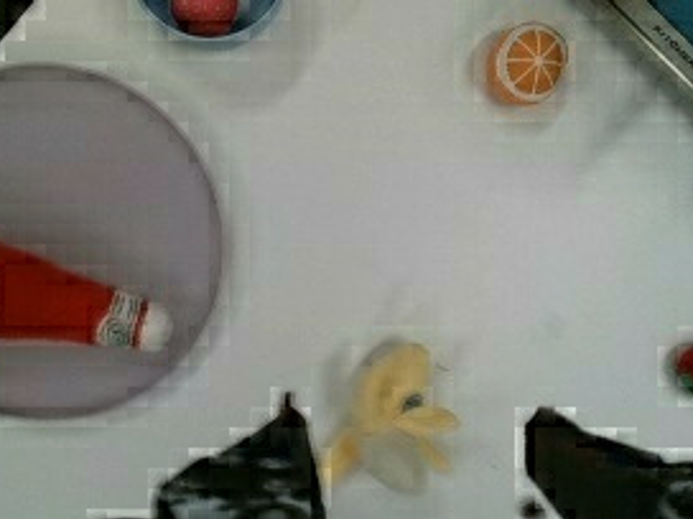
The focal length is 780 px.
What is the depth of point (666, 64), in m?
0.58
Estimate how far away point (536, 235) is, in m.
0.58
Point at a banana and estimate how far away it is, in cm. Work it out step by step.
Position in the image: (396, 413)
Edges: (377, 476), (430, 349)
Size in the image = √((430 - 377)² + (476 - 349)²) = 138 px
Real size ≈ 10.1 cm
Distance = focal length × real size / size in the image = 780 × 10.1 / 138 = 57.1 cm
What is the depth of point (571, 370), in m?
0.58
